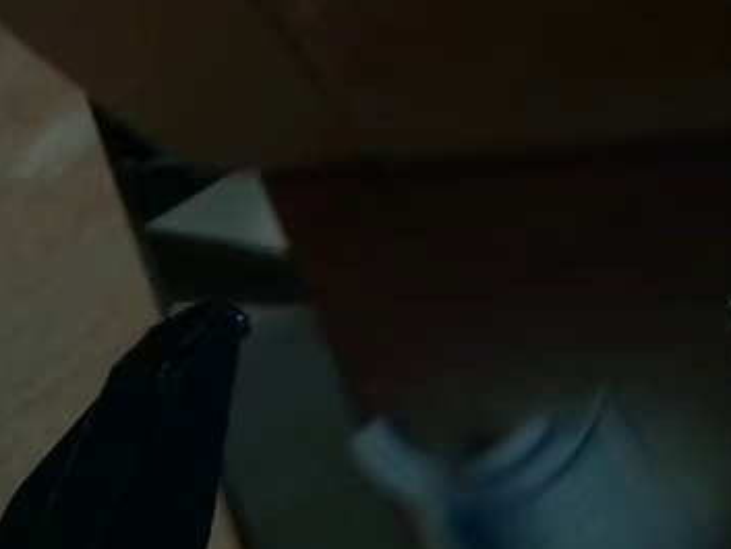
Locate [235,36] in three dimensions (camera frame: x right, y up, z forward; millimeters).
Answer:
(-27, 49, 173)

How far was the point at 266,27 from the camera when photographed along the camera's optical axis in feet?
0.558

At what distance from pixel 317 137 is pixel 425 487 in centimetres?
8.9

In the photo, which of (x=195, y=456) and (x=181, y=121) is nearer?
(x=195, y=456)

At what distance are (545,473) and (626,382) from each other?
0.089ft

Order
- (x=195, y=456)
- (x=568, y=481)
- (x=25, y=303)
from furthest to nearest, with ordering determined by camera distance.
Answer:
(x=25, y=303) > (x=568, y=481) > (x=195, y=456)

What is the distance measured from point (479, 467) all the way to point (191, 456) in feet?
0.377

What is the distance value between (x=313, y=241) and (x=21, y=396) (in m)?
0.090

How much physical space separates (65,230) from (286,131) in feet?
0.276

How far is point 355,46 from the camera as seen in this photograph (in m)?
0.173

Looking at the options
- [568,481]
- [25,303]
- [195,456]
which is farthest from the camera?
[25,303]

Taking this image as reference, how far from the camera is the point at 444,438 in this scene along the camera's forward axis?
0.662ft

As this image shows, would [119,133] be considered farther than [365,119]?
Yes

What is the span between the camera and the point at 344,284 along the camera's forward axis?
0.228 metres

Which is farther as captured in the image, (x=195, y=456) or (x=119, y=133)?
(x=119, y=133)

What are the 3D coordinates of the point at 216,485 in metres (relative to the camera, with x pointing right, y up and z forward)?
(-0.017, -0.024, 0.099)

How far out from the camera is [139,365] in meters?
0.091

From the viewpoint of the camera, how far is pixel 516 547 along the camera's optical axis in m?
0.184

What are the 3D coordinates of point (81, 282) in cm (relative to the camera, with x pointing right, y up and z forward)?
(-8.0, -0.2, 24.5)

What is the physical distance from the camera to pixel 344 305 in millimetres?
226

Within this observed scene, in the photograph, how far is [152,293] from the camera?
0.778ft

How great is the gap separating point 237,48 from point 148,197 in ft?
0.280

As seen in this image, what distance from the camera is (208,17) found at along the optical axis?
167 millimetres
